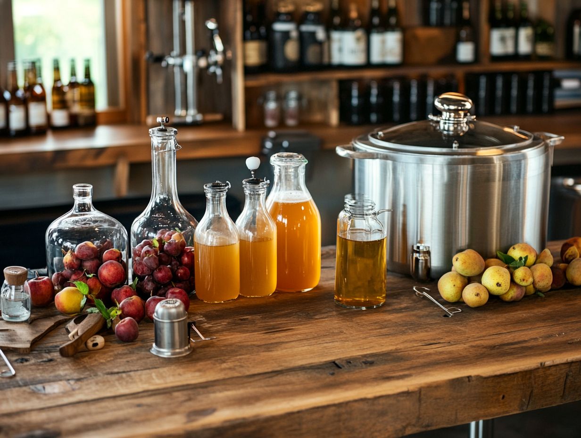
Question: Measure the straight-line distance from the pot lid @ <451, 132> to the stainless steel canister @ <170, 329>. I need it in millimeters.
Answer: 784 millimeters

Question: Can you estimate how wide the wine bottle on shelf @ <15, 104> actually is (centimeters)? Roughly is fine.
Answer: 6 centimeters

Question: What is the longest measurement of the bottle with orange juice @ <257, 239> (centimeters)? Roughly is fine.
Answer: 28 centimeters

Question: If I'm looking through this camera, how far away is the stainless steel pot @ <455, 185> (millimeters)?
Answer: 2348 millimeters

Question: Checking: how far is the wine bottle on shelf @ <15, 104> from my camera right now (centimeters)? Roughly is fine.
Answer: 412 centimeters

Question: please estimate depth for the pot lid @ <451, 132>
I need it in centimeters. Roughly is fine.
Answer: 244 centimeters

